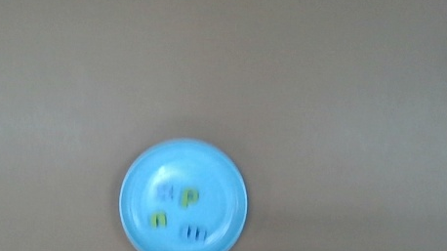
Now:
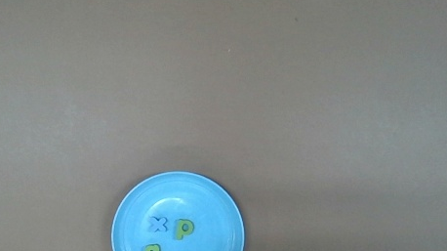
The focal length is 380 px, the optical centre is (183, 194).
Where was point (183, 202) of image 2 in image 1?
[189, 171]
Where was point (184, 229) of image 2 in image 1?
[189, 197]
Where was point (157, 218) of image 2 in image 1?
[164, 186]
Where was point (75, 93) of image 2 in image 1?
[87, 64]
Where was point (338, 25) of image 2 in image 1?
[339, 6]
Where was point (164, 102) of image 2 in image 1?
[172, 74]
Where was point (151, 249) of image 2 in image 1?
[157, 217]
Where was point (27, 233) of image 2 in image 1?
[36, 199]
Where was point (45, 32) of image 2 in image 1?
[59, 4]
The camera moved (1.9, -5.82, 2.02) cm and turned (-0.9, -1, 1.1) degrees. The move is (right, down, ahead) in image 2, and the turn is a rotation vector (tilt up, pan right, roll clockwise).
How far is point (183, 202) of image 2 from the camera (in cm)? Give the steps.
In image 1: (189, 171)
Lens distortion: small
Corrected for the turn = (189, 171) rotated by (0.9, 1, -1.1) degrees = (195, 165)
Parallax in y = 165 − 202 = -37 px
Pixels from centre = 165 − 194 = -29 px
Depth = (focal length × move down − pixels from centre × move ahead) / parallax = (380 × (-5.82) − (-29) × 2.02) / (-37) = (-2211.6 − (-58.58)) / (-37) = -2153.02 / (-37) = 58.2 cm
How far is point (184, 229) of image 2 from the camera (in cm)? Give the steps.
In image 1: (189, 197)
Lens distortion: small
Corrected for the turn = (189, 197) rotated by (0.9, 1, -1.1) degrees = (196, 191)
Parallax in y = 191 − 229 = -38 px
Pixels from centre = 191 − 194 = -3 px
Depth = (focal length × move down − pixels from centre × move ahead) / parallax = (380 × (-5.82) − (-3) × 2.02) / (-38) = (-2211.6 − (-6.06)) / (-38) = -2205.54 / (-38) = 58.0 cm
